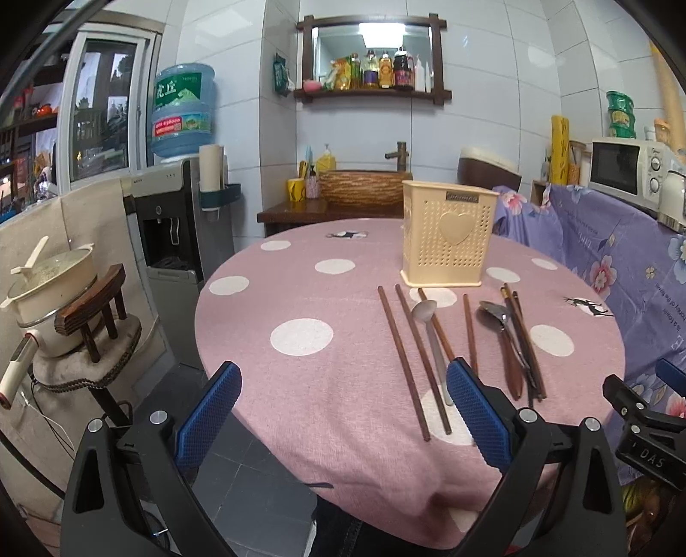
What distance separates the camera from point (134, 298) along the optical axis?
2.801 feet

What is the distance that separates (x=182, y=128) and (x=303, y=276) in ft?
2.599

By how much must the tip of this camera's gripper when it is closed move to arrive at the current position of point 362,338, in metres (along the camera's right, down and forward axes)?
(0.021, 0.021, 0.152)

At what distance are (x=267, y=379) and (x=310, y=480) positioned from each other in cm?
10.4

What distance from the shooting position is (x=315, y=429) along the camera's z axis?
17.9 centimetres

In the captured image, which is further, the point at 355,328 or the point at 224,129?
the point at 224,129

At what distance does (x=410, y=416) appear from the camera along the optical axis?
189 mm

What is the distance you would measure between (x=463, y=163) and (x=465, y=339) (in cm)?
101.6

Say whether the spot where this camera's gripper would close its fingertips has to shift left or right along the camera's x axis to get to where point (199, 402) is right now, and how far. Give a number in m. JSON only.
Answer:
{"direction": "left", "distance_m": 0.048}

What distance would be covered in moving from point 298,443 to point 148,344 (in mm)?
1167

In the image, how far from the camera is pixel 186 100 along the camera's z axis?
0.633 m

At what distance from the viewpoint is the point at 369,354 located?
26.0 cm

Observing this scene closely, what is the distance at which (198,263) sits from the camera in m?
0.871

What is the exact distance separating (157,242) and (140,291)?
0.229m

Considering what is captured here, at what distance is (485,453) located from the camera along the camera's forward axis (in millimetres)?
66

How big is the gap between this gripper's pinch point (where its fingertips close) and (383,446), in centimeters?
9.1

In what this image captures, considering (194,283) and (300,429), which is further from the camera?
(194,283)

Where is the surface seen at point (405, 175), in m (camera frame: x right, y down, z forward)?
(0.229, -0.417, 0.900)

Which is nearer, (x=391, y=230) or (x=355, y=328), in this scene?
(x=355, y=328)

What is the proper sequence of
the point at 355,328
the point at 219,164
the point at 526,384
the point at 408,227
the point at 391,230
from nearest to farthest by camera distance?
1. the point at 526,384
2. the point at 355,328
3. the point at 408,227
4. the point at 391,230
5. the point at 219,164

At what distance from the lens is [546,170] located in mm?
960

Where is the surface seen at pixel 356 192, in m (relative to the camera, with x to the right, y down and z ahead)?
(0.044, -0.336, 0.887)

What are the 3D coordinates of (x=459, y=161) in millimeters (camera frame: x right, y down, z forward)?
(524, -574, 1014)

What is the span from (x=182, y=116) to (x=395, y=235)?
0.857 metres

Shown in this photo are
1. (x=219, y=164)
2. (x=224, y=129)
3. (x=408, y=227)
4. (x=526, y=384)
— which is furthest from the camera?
(x=224, y=129)

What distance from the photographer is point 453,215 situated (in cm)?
33.7

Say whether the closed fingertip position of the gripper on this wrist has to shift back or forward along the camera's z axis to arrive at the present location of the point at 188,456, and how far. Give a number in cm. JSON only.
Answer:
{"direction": "back", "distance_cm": 7.4}
